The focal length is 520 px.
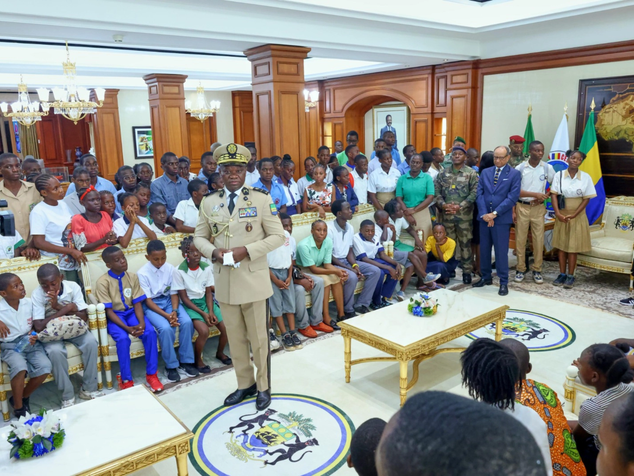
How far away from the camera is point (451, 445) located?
0.67 meters

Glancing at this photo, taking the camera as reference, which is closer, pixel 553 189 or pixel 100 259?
pixel 100 259

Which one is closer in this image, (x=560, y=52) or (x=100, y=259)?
(x=100, y=259)

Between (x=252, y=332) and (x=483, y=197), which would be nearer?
(x=252, y=332)

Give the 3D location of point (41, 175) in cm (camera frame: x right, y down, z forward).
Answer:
(-226, -51, 421)

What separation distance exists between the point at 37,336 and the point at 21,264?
64 centimetres

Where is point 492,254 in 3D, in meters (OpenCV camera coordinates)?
(2.58, 0.24, 7.58)

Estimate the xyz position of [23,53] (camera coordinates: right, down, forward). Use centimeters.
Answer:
(-490, -308, 857)

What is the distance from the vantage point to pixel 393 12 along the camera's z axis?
7.07 meters

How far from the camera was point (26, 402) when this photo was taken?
11.9ft

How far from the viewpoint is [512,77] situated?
814 cm

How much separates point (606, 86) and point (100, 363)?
7127 mm

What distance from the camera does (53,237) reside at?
4196 mm

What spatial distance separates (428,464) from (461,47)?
847 cm

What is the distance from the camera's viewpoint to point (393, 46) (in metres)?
7.39

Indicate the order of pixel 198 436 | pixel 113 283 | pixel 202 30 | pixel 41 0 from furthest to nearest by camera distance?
pixel 202 30
pixel 41 0
pixel 113 283
pixel 198 436

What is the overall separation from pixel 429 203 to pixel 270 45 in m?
2.74

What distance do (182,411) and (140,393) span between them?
0.76 metres

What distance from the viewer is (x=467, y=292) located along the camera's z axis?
236 inches

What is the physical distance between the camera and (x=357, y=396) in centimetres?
377

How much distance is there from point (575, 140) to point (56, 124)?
13.9 metres

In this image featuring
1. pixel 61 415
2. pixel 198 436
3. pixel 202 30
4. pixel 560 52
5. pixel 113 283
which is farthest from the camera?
pixel 560 52

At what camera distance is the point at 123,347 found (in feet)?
12.7
